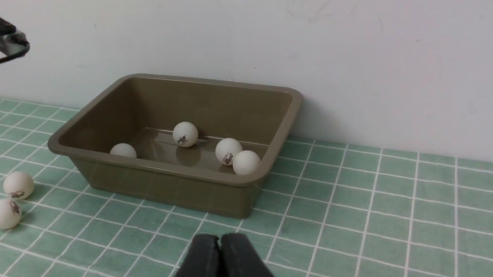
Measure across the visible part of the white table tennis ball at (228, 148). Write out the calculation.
Physical size ≈ 4.3 cm
Endpoints: (219, 161), (235, 139)
Apparent size = sqrt((235 - 219)^2 + (161 - 139)^2) = 27 px
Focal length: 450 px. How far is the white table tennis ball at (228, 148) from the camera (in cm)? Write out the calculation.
Distance = focal length * physical size / apparent size = 450 * 4.3 / 27 = 71.7 cm
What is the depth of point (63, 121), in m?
0.851
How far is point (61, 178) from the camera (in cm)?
70.2
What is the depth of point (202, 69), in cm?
73.2
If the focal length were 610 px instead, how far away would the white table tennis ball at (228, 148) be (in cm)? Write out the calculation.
Distance = focal length * physical size / apparent size = 610 * 4.3 / 27 = 97.1 cm
